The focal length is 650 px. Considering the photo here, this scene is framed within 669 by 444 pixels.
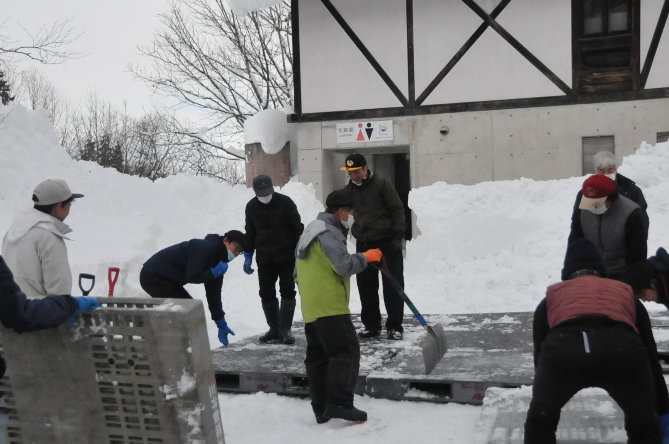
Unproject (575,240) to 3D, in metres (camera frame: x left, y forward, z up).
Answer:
(-1.11, 3.00, -0.09)

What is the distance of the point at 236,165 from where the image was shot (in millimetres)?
29835

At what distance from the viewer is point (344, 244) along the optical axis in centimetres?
438

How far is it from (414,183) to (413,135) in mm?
935

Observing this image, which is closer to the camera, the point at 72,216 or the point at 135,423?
the point at 135,423

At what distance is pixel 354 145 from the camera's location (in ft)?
42.0

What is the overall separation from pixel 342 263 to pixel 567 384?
183 centimetres

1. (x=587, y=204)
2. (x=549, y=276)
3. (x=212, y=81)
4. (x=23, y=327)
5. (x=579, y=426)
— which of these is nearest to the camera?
(x=23, y=327)

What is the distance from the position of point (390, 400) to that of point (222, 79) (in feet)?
69.2

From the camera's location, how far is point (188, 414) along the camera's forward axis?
259cm

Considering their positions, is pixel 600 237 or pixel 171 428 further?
pixel 600 237

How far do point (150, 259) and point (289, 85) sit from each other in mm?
19167

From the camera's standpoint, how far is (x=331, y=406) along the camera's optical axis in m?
4.30

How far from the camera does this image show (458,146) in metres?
12.3

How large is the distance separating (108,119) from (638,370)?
104 feet

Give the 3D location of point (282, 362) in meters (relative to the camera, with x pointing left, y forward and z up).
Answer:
(0.44, 5.45, -1.17)

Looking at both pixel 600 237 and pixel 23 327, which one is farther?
pixel 600 237

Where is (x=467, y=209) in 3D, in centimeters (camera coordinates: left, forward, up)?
(-233, 1140, 23)

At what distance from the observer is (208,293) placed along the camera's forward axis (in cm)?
603

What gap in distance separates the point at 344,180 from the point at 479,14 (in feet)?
14.0

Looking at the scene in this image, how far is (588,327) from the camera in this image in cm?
269

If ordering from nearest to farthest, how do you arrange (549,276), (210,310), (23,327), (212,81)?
(23,327)
(210,310)
(549,276)
(212,81)

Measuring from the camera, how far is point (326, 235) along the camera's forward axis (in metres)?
4.30
